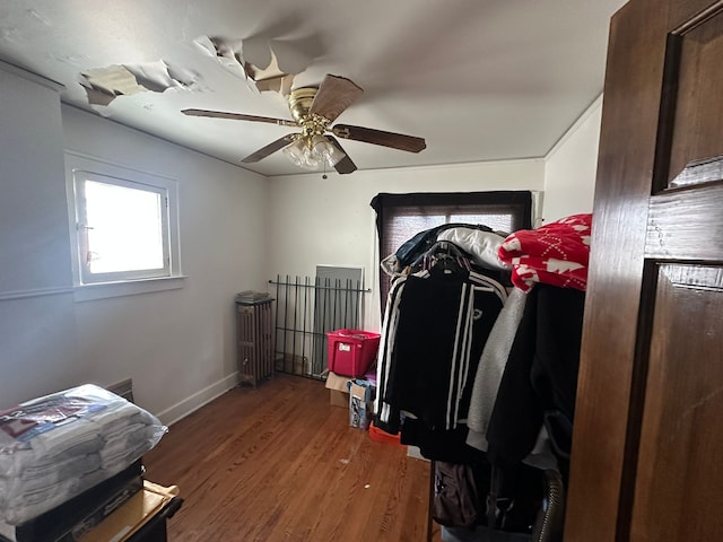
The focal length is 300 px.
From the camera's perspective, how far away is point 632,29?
526 mm

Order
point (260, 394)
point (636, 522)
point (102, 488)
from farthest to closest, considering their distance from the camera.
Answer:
1. point (260, 394)
2. point (102, 488)
3. point (636, 522)

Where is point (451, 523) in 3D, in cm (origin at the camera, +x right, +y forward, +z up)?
(34, 114, -97)

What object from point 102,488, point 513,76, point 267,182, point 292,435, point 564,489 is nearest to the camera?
point 564,489

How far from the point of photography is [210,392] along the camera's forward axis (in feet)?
9.36

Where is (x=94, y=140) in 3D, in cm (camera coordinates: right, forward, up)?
(-172, 191, 84)

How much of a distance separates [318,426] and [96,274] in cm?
197

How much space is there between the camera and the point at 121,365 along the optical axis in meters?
2.10

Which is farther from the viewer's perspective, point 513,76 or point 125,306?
point 125,306

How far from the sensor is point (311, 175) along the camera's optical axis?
11.1 feet

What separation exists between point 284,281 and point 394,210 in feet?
5.21

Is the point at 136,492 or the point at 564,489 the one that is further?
the point at 136,492

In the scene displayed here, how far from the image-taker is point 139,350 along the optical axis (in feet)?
7.31

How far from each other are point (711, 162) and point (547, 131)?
77.8 inches

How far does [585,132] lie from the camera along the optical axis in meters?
1.71

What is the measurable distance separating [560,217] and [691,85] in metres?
1.88

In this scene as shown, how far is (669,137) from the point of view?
46 cm

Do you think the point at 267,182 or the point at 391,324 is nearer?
the point at 391,324

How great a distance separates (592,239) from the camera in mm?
593

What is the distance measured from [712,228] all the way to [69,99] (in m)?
2.68

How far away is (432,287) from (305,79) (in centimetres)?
114

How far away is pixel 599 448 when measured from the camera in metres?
0.56

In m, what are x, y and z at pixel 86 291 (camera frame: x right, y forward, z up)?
(-1.74, 1.88, -0.13)
